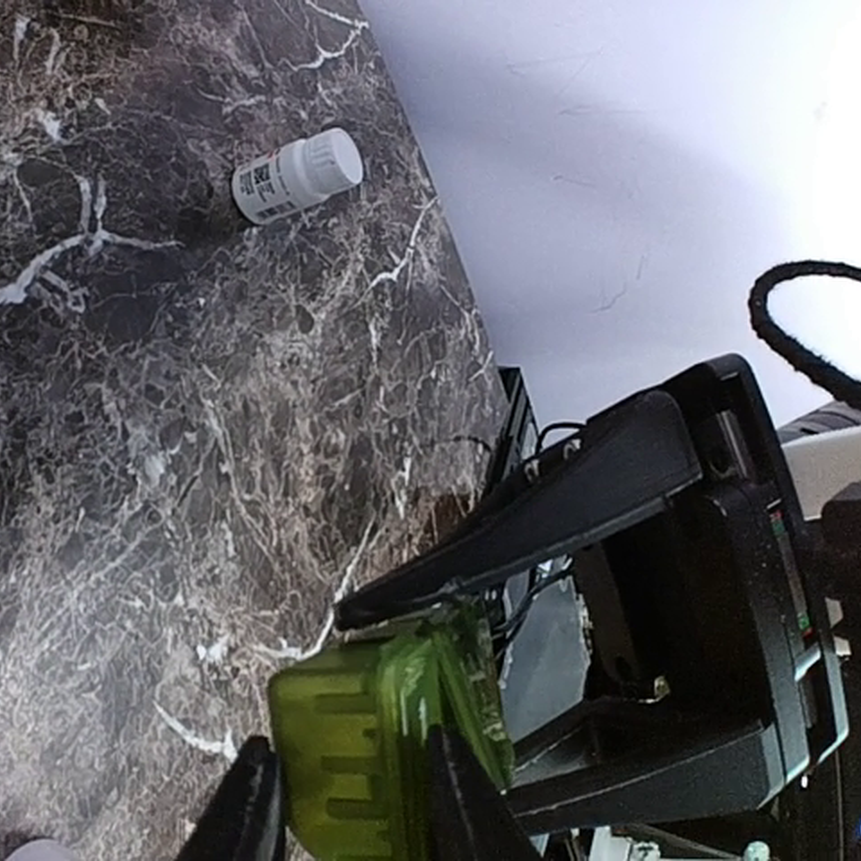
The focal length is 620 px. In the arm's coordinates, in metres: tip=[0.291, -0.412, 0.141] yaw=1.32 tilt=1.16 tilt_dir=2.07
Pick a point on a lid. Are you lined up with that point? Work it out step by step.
Lid: pixel (334, 169)
Going straight down, the gripper lands at: (356, 758)
Gap right in the picture ~ 0.100 m (as if seen from straight overhead; perspective puts the point's pixel left of the landing spot)
Gap up in the picture ~ 0.208 m
Picture right, in the arm's axes = (cos(yaw), sin(yaw)) = (cos(1.32), sin(1.32)) = (0.248, 0.969)
Picture up, in the arm's axes = (-sin(yaw), cos(yaw)) = (-0.969, 0.248)
Move = gap right * picture right + gap up * picture up = 0.100 * (0.248, 0.969) + 0.208 * (-0.969, 0.248) = (-0.177, 0.148) m
Goal = tip + move = (0.291, -0.412) + (-0.177, 0.148) = (0.114, -0.264) m
Length of the move = sqrt((-0.177)**2 + 0.148**2) = 0.231 m
Lined up (within 0.02 m)? 0.231 >= 0.02, so no
